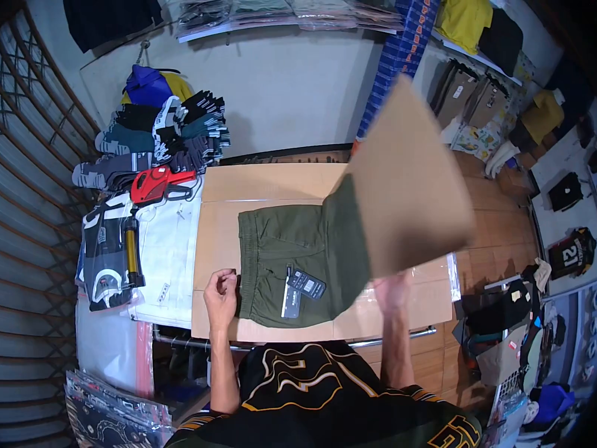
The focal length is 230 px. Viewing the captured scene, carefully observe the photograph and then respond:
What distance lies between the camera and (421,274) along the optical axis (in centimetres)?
58.4

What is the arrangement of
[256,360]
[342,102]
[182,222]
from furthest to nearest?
[342,102] > [182,222] > [256,360]

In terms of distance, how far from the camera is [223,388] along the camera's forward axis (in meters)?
0.375

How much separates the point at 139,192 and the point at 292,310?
575 mm

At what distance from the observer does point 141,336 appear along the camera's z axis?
0.536m

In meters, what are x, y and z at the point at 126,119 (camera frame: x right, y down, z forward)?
(-0.725, -0.460, 0.699)

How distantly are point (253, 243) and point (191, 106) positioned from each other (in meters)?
0.651

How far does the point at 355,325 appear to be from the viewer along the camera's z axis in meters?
0.523

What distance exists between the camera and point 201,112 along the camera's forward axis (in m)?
0.761

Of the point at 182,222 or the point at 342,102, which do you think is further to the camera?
the point at 342,102

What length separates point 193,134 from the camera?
730 mm

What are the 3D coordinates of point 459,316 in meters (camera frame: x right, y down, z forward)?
(1.308, 0.721, 1.390)

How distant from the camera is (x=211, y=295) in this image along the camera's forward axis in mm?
462

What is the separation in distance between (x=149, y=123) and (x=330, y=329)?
3.182ft

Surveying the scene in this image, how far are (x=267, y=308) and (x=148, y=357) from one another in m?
0.453

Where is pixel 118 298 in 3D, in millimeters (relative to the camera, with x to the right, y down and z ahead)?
(-524, 218, 494)

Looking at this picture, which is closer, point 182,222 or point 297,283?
point 297,283

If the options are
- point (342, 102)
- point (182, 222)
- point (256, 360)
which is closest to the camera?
point (256, 360)

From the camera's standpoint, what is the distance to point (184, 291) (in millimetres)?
539

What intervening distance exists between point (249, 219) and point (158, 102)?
0.920 metres

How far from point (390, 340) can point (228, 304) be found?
354mm

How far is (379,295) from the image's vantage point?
441mm
